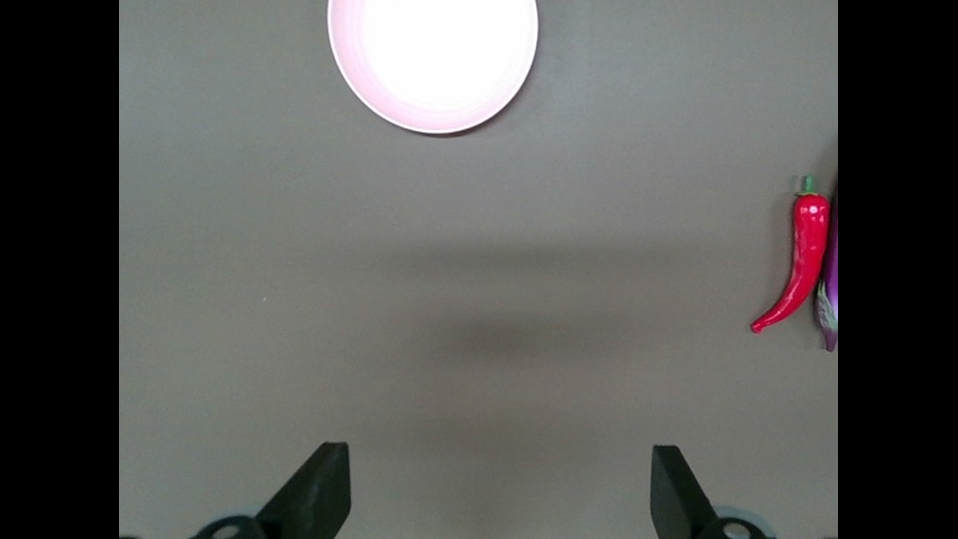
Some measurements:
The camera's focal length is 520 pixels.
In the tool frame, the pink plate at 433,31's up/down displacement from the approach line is 0.256 m up.
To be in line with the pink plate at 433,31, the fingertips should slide 0.089 m left.
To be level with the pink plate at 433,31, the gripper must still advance 0.357 m.
